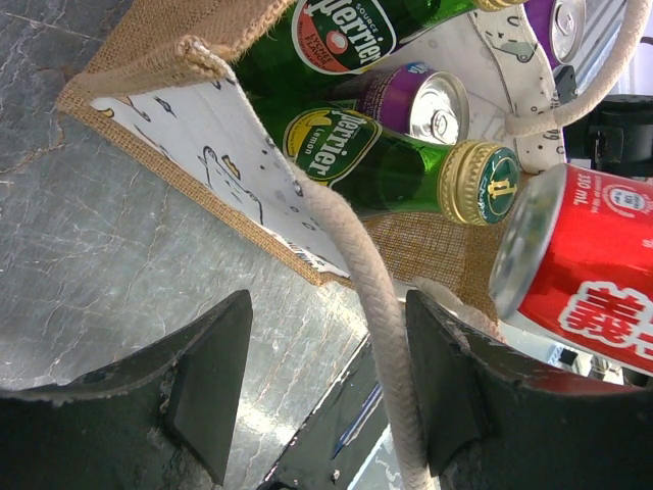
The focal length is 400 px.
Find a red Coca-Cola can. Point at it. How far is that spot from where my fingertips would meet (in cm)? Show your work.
Where the fingertips would meet: at (326, 295), depth ~ 14.9 cm
Red Coca-Cola can: at (572, 278), depth ~ 12.5 cm
Ahead = object depth - fingertip depth = 12.5 - 14.9 = -2.4 cm
Right of the fingertips ~ 7.9 cm
Down from the fingertips ~ -0.8 cm
Distance = sqrt(ahead**2 + right**2 + down**2) = sqrt((-2.4)**2 + 7.9**2 + (-0.8)**2) = 8.3 cm
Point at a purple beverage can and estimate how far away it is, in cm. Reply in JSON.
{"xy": [418, 101], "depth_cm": 20.0}
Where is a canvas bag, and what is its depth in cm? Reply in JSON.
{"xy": [187, 135], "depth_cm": 14.7}
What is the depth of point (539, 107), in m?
0.218
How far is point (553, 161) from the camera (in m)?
0.234
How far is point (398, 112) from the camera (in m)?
0.199
